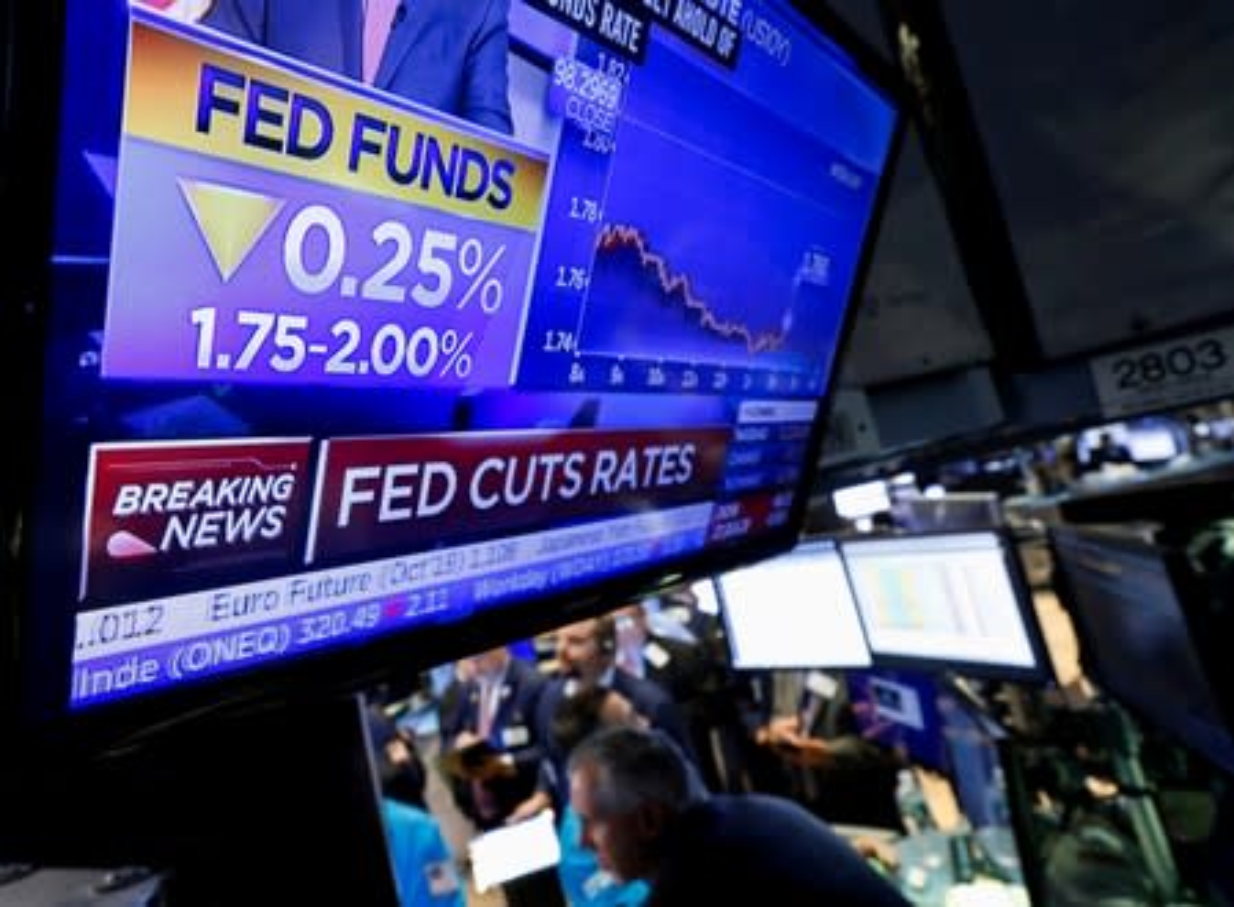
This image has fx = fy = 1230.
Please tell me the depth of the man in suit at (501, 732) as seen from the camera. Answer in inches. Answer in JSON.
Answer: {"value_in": 175.4}
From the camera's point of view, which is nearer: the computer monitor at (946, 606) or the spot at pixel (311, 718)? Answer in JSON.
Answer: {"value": "spot at pixel (311, 718)"}
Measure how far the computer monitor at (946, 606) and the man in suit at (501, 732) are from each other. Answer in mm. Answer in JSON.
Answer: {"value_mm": 1971}
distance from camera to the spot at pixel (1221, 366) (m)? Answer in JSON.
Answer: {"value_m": 2.606}
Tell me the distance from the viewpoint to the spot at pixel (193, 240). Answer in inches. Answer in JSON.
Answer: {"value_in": 53.6}
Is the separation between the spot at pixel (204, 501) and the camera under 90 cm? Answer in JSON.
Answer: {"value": false}
